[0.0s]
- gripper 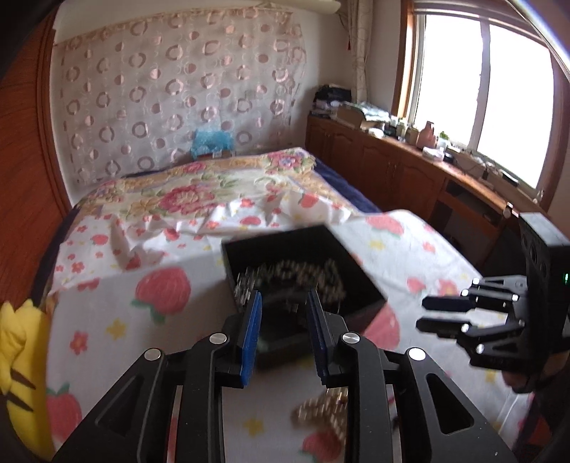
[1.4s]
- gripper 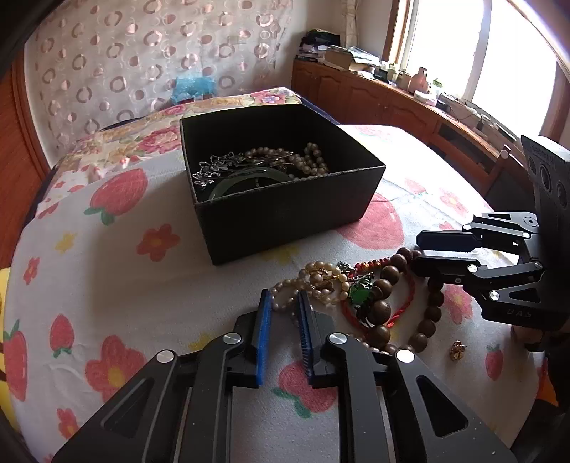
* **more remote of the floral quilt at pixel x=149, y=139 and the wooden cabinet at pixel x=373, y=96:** The wooden cabinet
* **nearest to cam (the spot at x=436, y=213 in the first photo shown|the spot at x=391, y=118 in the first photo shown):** The spot at x=436, y=213 in the first photo shown
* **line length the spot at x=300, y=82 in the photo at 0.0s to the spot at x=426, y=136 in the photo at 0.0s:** 127 cm
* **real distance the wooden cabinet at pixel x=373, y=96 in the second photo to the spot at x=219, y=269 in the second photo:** 156 cm
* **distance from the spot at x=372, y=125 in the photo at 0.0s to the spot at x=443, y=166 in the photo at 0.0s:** 70 cm
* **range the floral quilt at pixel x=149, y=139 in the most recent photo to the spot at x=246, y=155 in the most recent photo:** 90 cm
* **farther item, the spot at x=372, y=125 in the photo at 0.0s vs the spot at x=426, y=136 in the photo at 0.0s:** The spot at x=372, y=125 in the photo at 0.0s
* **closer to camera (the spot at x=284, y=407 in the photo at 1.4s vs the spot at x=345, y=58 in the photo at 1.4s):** The spot at x=284, y=407 in the photo at 1.4s
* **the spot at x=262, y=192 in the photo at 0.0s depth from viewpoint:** 101 cm
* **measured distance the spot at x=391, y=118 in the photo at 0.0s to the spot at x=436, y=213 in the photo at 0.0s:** 90 cm
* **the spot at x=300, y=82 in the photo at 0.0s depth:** 170 cm
